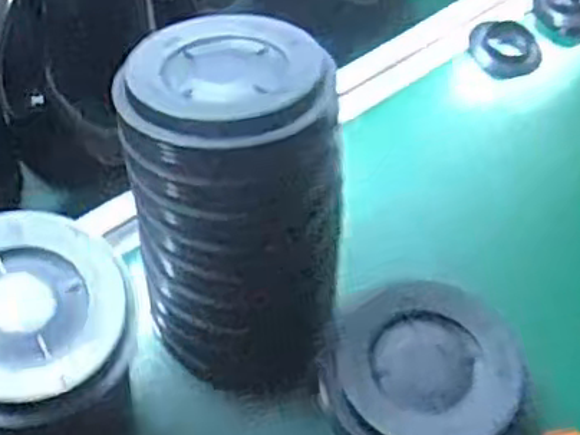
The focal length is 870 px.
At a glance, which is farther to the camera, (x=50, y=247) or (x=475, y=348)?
(x=475, y=348)

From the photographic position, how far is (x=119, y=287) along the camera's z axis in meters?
0.46

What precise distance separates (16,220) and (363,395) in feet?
0.74

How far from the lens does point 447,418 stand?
0.52 meters

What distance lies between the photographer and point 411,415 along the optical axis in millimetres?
519

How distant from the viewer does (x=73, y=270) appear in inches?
18.38

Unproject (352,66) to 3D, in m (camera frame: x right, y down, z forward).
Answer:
(0.051, -0.125, 0.731)

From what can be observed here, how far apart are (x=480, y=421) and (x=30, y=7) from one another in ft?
1.21

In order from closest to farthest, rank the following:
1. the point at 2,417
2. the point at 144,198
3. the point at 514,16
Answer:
the point at 2,417 < the point at 144,198 < the point at 514,16

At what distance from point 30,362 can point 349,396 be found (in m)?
0.19

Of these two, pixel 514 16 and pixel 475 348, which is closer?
pixel 475 348

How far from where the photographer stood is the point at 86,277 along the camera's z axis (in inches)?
18.22

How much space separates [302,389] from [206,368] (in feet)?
0.20

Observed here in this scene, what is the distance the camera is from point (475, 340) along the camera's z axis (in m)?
0.55

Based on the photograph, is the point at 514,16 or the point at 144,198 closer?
the point at 144,198

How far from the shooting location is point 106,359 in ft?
1.46

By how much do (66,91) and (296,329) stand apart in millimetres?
223

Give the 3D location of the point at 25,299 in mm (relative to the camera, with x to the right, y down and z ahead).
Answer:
(-140, 43, 455)

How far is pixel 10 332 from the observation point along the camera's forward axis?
0.44 metres

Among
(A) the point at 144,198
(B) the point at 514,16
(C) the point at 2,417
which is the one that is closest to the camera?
(C) the point at 2,417

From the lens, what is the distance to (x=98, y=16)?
1.858 ft

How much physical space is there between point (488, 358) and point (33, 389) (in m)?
0.27

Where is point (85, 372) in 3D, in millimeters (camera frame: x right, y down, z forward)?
(-103, 78, 436)
